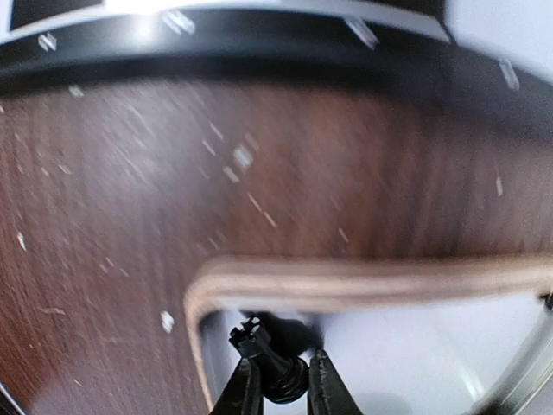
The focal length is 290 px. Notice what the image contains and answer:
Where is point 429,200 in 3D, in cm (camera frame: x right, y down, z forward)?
(3.9, -0.1, 7.1)

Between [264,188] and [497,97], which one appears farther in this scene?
[264,188]

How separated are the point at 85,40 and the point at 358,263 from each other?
84 millimetres

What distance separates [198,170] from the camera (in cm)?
6.9

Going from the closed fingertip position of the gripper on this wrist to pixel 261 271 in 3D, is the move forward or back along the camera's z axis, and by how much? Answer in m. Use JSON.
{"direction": "back", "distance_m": 0.019}

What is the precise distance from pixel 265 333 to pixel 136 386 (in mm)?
82

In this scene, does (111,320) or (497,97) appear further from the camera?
(111,320)

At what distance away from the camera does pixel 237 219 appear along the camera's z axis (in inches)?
2.92

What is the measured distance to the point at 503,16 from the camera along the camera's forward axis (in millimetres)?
39

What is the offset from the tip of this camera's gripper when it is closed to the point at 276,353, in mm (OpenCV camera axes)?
(-3, -11, -13)

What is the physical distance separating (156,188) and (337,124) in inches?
1.87

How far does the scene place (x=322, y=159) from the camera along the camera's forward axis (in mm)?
68

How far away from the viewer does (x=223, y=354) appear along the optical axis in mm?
93

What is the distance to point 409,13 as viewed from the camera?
0.135 feet

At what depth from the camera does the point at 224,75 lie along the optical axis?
1.90 inches

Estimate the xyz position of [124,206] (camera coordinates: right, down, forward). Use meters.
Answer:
(-0.043, 0.000, 0.073)

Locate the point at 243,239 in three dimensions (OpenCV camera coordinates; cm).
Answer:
(-1.0, 0.9, 7.6)

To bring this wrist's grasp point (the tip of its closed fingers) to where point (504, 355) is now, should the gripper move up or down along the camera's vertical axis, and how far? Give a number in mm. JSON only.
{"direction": "down", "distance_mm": 17}

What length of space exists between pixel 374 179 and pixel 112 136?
0.067 m

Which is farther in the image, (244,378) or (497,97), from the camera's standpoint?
(244,378)

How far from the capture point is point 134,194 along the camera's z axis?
72 mm

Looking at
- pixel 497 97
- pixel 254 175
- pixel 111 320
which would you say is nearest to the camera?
pixel 497 97

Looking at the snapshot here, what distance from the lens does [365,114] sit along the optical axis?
0.209 ft

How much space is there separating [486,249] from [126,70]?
0.351ft

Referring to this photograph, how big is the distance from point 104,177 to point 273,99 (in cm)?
5.0

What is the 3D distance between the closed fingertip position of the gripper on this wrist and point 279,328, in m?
0.016

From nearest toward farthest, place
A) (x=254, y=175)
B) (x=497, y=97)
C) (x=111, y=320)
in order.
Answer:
1. (x=497, y=97)
2. (x=254, y=175)
3. (x=111, y=320)
